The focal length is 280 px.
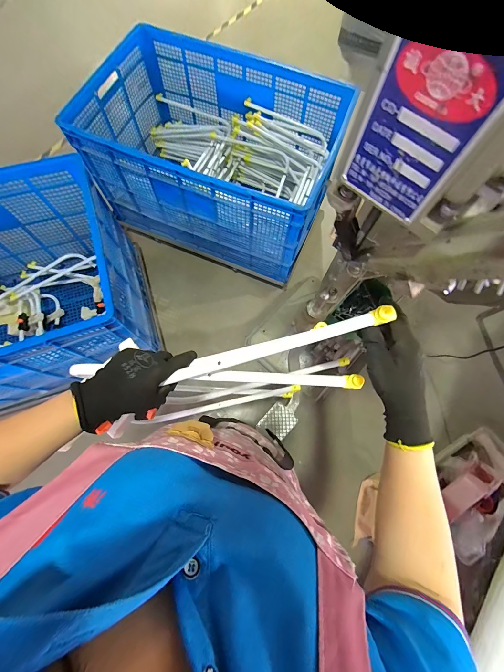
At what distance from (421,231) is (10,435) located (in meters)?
0.461

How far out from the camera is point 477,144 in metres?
0.163

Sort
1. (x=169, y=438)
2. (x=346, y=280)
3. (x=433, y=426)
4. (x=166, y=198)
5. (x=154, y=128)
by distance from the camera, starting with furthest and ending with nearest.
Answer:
(x=154, y=128) > (x=433, y=426) > (x=166, y=198) > (x=346, y=280) > (x=169, y=438)

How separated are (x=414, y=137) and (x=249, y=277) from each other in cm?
147.8

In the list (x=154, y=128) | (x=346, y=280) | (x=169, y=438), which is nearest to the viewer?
(x=169, y=438)

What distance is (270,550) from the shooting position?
18.7cm

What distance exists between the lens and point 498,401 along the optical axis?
1.425 m

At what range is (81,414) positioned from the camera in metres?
0.332

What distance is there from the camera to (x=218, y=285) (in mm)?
1652

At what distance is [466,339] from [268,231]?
53.11 inches

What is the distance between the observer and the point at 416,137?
18.2 centimetres

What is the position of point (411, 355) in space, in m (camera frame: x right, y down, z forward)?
(0.189, 0.023, 0.334)

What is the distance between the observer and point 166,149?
1718 mm

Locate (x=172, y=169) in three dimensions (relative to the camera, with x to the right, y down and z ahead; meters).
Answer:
(-0.303, -0.630, 1.067)

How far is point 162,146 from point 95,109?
0.543 m

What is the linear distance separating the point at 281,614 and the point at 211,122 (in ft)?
6.509

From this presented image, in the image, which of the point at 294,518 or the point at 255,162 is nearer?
the point at 294,518

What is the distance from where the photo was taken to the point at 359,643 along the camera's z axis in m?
0.170

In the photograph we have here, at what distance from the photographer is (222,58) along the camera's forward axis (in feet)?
4.137

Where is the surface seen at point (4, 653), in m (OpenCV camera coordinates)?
(-0.098, 0.126, 0.112)

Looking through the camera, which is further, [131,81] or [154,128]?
[154,128]

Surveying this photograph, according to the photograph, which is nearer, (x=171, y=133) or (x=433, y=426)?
(x=433, y=426)

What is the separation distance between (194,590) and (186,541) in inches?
1.00
